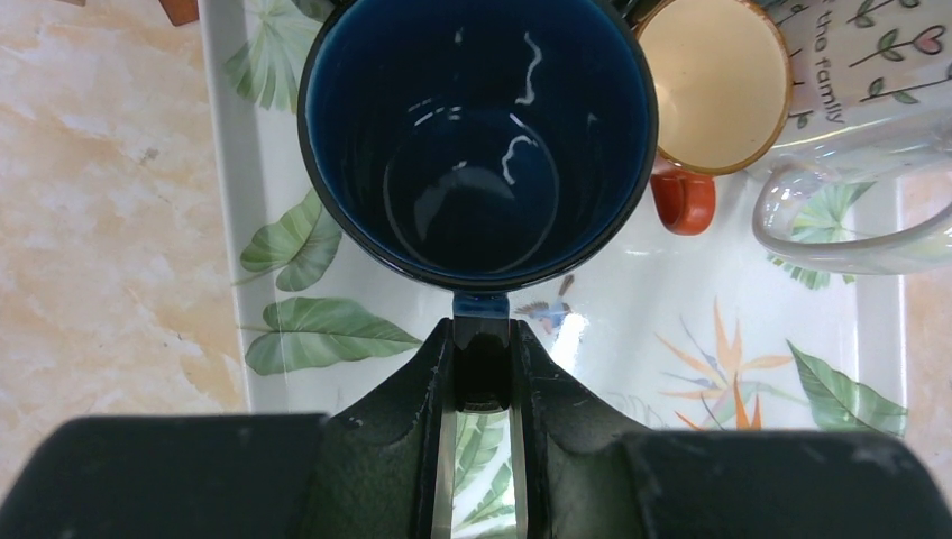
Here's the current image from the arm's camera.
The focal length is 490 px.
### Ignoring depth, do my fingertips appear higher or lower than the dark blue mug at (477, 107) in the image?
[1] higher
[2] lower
2

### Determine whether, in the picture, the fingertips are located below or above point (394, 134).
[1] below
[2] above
1

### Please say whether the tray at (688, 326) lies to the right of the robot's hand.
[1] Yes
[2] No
1

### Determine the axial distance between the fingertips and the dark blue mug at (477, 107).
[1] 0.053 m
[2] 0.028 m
1

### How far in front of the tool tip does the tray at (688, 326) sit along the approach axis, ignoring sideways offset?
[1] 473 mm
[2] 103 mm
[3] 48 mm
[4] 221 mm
3

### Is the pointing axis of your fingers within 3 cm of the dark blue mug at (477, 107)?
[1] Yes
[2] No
2

